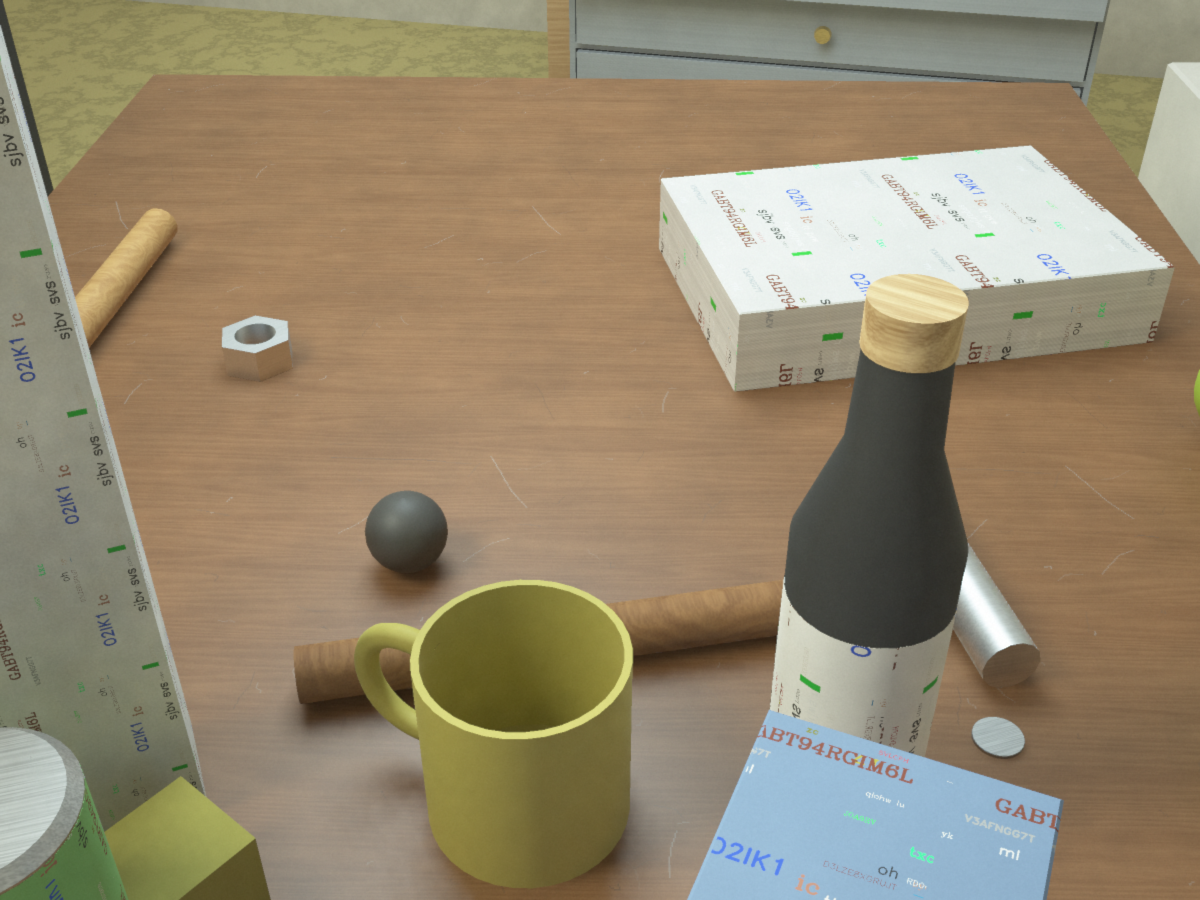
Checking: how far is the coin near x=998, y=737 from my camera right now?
54.8 centimetres
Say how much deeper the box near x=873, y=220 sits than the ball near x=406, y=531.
21.6 centimetres
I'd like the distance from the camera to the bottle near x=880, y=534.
41.3 centimetres
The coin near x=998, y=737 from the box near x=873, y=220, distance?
38.6 centimetres
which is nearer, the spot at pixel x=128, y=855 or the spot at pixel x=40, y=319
the spot at pixel x=40, y=319
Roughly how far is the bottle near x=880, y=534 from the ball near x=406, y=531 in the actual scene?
26.7 centimetres
